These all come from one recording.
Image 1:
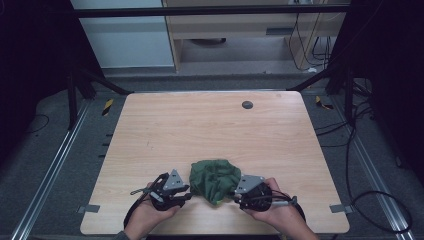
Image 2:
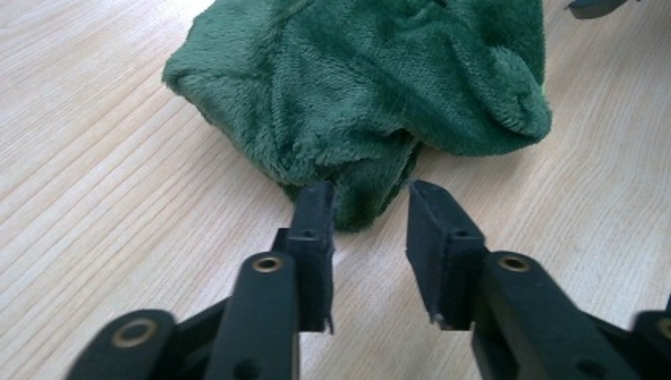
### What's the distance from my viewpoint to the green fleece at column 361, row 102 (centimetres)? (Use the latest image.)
11.8 cm

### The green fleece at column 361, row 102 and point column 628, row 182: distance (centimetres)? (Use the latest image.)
13.3 cm

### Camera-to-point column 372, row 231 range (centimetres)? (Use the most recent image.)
14.9 cm

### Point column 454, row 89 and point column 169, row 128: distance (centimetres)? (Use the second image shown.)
13.6 cm

